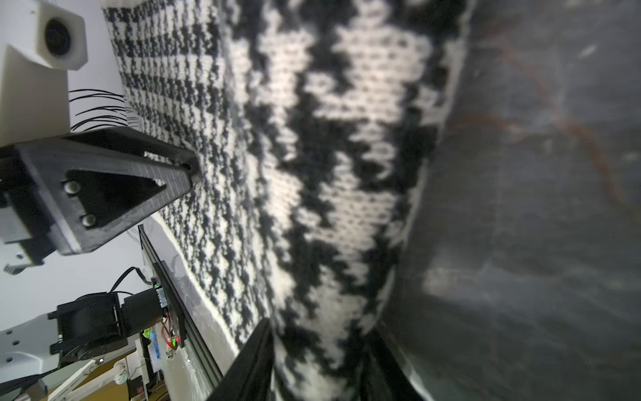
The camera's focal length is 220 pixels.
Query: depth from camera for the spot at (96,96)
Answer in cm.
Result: 53.8
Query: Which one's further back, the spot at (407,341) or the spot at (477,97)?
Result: spot at (407,341)
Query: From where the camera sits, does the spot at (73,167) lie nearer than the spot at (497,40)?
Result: no
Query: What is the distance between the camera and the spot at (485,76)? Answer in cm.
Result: 6.0
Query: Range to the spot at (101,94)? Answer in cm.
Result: 54.2
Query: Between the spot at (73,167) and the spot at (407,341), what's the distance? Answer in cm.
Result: 19.9
